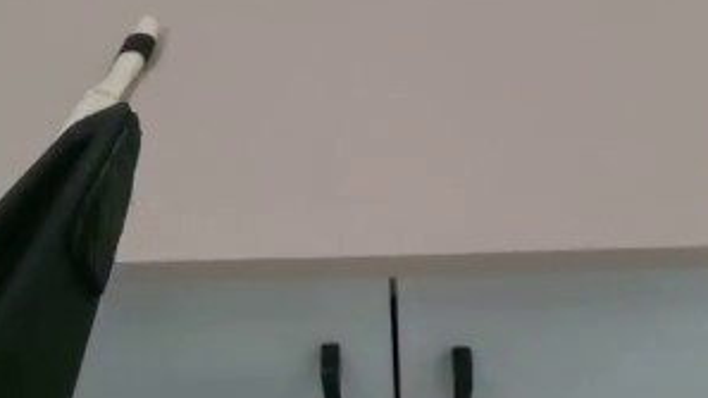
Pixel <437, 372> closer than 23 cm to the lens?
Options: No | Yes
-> No
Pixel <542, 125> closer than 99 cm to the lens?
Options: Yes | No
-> Yes
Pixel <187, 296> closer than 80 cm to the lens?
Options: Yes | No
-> Yes
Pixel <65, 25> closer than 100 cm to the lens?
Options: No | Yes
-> Yes
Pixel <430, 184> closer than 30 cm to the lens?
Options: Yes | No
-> No
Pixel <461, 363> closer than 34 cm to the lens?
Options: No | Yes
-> No
